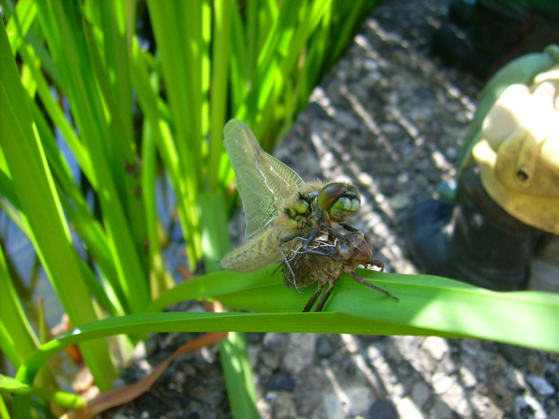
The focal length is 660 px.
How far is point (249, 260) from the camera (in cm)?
10.1
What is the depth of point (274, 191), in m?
0.111
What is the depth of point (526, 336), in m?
0.069
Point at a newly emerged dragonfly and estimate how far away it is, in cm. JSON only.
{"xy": [282, 206], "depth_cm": 10.5}
